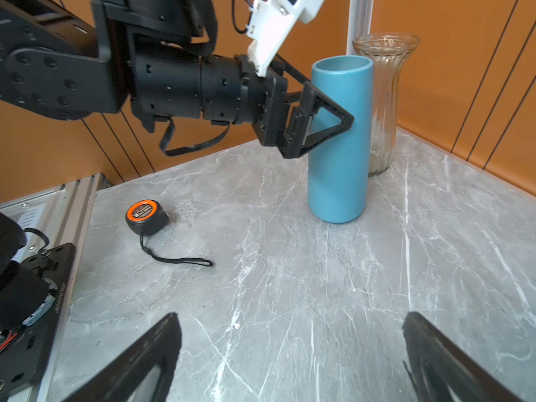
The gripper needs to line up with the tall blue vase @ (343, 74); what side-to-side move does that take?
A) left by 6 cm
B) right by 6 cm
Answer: B
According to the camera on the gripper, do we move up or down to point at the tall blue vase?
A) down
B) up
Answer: B
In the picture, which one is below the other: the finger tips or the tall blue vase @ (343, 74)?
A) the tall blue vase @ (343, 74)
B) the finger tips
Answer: B
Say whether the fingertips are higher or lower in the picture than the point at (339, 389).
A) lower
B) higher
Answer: B
